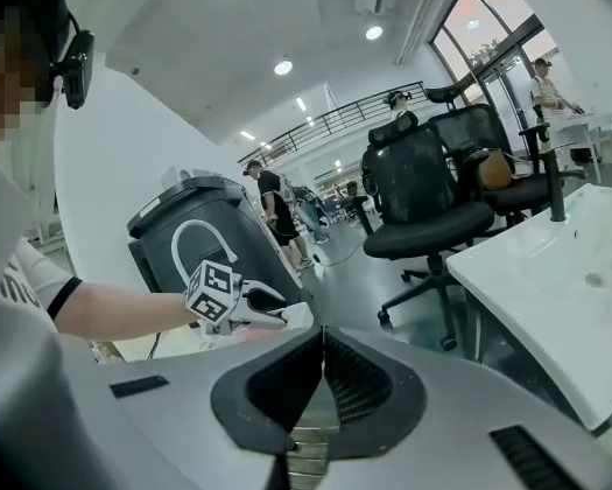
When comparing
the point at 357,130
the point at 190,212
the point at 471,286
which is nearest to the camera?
the point at 471,286

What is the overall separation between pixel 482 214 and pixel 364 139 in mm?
5464

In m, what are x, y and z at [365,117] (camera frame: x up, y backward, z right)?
(3.997, -4.540, 1.779)

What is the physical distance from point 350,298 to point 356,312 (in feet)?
0.668

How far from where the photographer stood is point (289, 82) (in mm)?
4227

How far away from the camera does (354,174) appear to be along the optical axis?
508.5 centimetres

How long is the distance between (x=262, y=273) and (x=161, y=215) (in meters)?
0.516

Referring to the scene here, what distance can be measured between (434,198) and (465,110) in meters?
0.734

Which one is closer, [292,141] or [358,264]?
[358,264]

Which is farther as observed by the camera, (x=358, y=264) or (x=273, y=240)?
(x=358, y=264)

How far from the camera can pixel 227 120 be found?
189.36 inches

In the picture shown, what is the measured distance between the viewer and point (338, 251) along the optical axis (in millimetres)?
2593

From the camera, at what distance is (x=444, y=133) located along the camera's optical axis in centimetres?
77.0

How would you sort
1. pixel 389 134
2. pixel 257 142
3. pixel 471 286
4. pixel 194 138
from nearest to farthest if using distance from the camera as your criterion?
pixel 471 286 → pixel 389 134 → pixel 194 138 → pixel 257 142

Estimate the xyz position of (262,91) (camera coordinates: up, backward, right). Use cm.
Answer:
(465.9, -431.8, -143.0)

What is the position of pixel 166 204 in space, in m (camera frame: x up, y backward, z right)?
(0.159, -0.618, -0.574)

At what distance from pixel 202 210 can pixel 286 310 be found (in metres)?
0.565

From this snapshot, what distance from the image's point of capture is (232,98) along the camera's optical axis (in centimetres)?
426.5

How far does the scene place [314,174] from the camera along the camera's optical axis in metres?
5.275

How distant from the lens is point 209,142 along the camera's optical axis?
2.849 meters

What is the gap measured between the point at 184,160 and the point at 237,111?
411.1cm

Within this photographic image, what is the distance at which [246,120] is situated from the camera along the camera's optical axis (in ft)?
16.401

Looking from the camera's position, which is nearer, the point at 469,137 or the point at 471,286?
the point at 471,286
